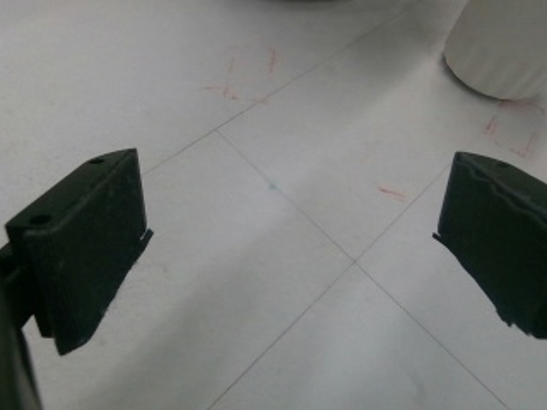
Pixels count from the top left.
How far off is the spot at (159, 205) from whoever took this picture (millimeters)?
160 millimeters.
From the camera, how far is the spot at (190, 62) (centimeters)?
20.5 centimeters.
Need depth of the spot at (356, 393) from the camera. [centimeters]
13.2 centimeters.
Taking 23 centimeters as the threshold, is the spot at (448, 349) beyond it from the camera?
Nope.
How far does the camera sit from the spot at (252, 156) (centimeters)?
17.9 centimeters.
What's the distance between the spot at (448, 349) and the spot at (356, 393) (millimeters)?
42 millimeters.
